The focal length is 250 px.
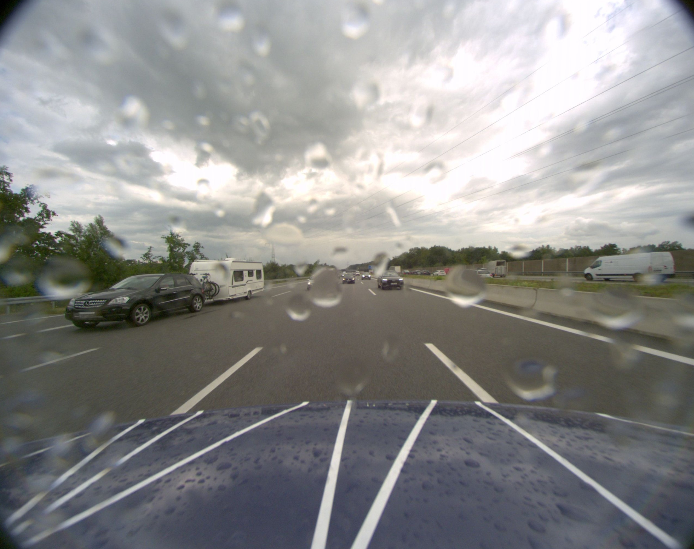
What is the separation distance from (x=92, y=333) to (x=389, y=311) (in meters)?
9.98

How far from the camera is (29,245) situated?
72.6 feet

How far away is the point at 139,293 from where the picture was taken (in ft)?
28.3

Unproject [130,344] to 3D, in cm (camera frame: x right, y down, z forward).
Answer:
(-551, 179, 641)

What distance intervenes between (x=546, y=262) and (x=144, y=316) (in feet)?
178

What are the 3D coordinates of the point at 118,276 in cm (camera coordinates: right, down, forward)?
(-1862, 20, 2057)

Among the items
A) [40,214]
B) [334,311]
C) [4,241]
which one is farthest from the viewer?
[40,214]

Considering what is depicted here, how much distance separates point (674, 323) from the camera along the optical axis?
16.0ft

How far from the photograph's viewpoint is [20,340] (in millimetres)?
7272

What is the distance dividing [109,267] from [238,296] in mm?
13075

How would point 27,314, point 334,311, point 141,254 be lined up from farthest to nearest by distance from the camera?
point 141,254 → point 27,314 → point 334,311

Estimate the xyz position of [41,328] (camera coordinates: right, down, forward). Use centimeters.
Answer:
(-1093, 192, 909)

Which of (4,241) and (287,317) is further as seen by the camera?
(4,241)

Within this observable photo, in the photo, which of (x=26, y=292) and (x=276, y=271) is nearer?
(x=26, y=292)

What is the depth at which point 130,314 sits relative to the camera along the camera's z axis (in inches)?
310

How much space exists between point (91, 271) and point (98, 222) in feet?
13.0

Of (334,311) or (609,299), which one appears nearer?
(609,299)

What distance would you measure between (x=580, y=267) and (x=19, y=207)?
6439 centimetres

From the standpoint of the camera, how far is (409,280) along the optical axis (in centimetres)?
2805

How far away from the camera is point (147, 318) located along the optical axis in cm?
844

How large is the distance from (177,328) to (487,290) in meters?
12.9

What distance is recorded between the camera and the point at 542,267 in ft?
144

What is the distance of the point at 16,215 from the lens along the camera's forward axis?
21727 mm
